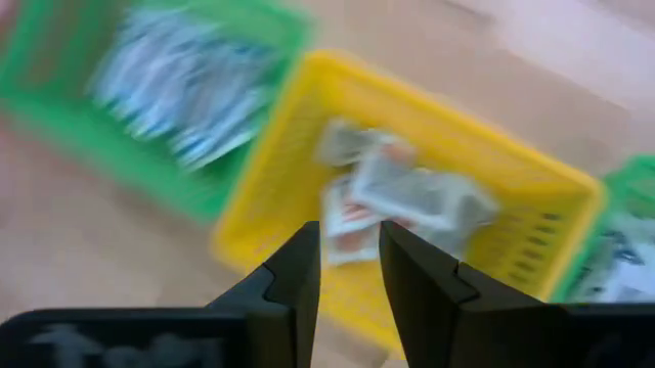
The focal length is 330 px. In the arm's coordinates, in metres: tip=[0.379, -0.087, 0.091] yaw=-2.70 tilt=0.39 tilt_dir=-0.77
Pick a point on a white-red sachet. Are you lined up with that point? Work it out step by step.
White-red sachet: pixel (348, 230)
Where the gripper would land: (366, 217)
Error right in the picture ≈ -0.011 m
Error up in the picture ≈ -0.008 m
Picture right, in the arm's axes = (cos(yaw), sin(yaw)) = (cos(-2.70), sin(-2.70)) = (-0.904, -0.427)
Picture up, in the arm's axes = (-sin(yaw), cos(yaw)) = (0.427, -0.904)
Move = error right × picture right + error up × picture up = -0.011 × (-0.904, -0.427) + (-0.008) × (0.427, -0.904) = (0.007, 0.012) m
New position = tip + move = (0.379, -0.087) + (0.007, 0.012) = (0.386, -0.075) m
Length of the move = √(0.007² + 0.012²) = 0.014 m
Lined up (within 0.02 m)? 0.014 < 0.02, so yes
